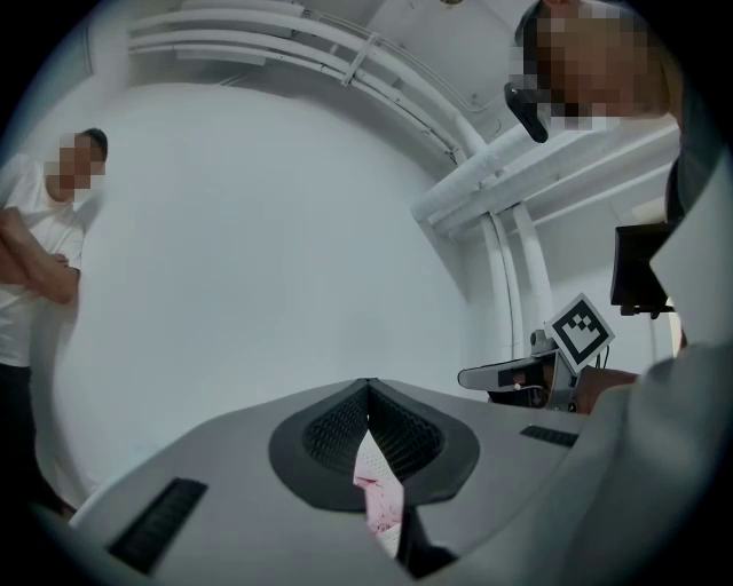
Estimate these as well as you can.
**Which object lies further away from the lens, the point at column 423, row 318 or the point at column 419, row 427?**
It would be the point at column 423, row 318.

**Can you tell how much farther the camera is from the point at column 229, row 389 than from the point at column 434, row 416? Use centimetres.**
About 31.6cm further away.

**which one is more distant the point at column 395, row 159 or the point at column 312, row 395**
the point at column 395, row 159

